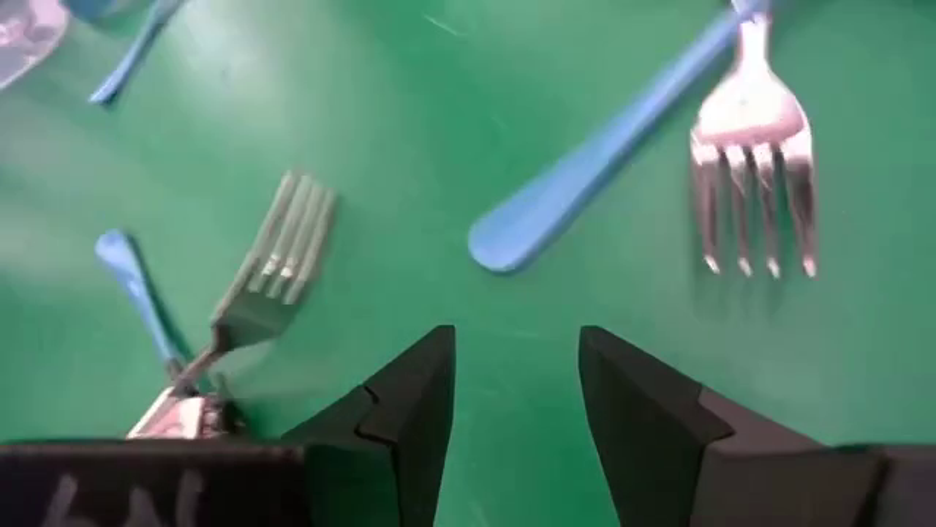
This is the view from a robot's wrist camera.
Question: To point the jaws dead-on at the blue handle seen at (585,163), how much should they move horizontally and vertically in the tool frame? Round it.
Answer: Right by 2 cm, up by 3 cm.

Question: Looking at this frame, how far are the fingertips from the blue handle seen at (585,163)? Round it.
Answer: 7 cm.

